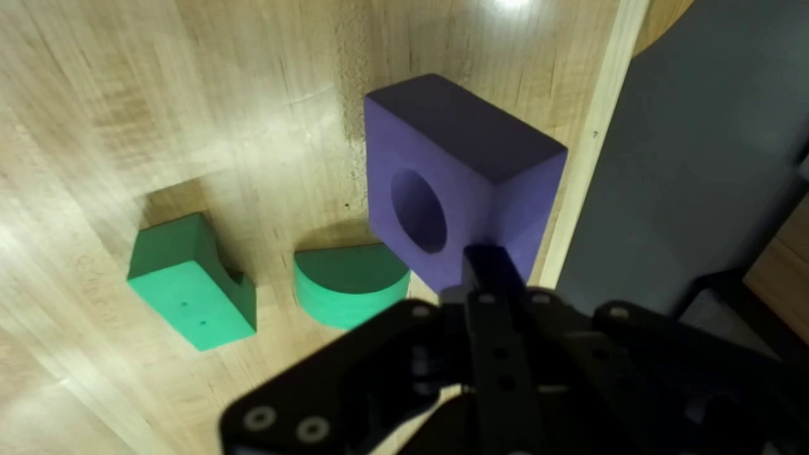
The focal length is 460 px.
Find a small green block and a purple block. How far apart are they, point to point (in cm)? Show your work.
Small green block: at (203, 299), depth ~ 25.5 cm
Purple block: at (464, 166), depth ~ 15.5 cm
Difference in the image plane ~ 14.4 cm
Depth difference = 25.5 - 15.5 = 10.0 cm
Distance = sqrt(difference in the image plane**2 + depth difference**2) = sqrt(14.4**2 + 10.0**2) = 17.5 cm
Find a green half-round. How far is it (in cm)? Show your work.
Pixel: (352, 279)
Opposite edges: (296, 293), (408, 282)
Size in pixels = sqrt((408 - 296)**2 + (293 - 282)**2) = 113 px
Real size ~ 7.3 cm
Distance = focal length * real size / size in pixels = 460 * 7.3 / 113 = 29.7 cm
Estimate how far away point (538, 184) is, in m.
0.16
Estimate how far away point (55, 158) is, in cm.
21.9
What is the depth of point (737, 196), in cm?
211.4
